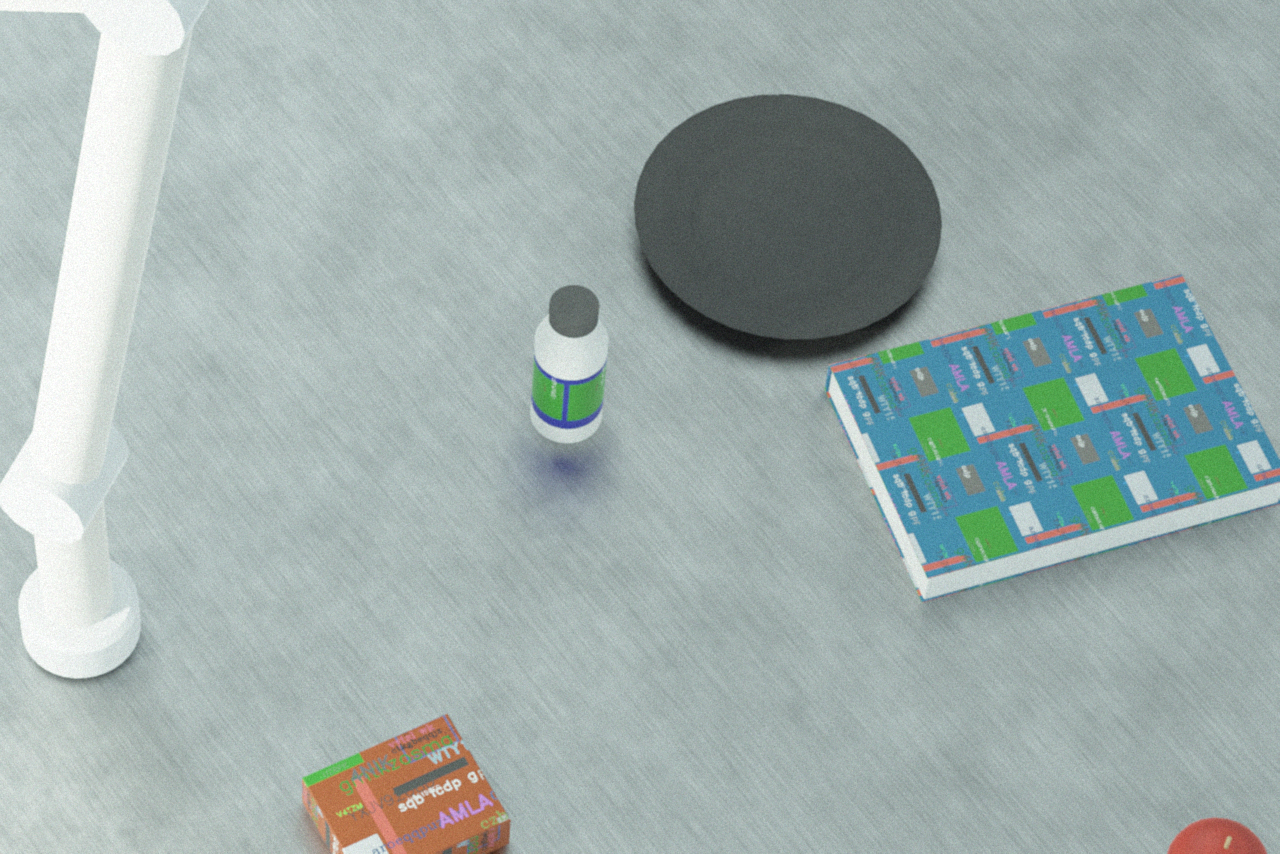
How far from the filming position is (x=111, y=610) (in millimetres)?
2244

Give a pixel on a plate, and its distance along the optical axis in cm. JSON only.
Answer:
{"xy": [787, 216], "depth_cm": 247.6}

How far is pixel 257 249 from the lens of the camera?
2.44 meters

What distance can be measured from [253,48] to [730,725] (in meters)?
0.59

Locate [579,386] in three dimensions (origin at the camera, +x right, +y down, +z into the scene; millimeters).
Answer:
(-36, -24, 2323)

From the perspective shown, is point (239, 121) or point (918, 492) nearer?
point (918, 492)

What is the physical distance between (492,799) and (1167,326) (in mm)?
543

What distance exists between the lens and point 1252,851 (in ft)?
7.15

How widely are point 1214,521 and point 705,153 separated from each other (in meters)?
0.41

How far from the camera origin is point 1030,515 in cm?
232.8

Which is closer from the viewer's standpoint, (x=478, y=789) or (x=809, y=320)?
(x=478, y=789)

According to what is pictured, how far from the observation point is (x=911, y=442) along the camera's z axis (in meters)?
2.35

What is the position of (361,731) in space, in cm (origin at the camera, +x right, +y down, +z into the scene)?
(-16.2, 17.7, 224.8)

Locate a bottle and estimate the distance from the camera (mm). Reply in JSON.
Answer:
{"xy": [569, 367], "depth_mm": 2306}

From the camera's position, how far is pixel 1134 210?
2501mm

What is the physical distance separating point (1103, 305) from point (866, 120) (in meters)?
0.21

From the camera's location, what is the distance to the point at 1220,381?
7.850 ft

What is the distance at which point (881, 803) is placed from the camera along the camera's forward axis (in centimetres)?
224.1
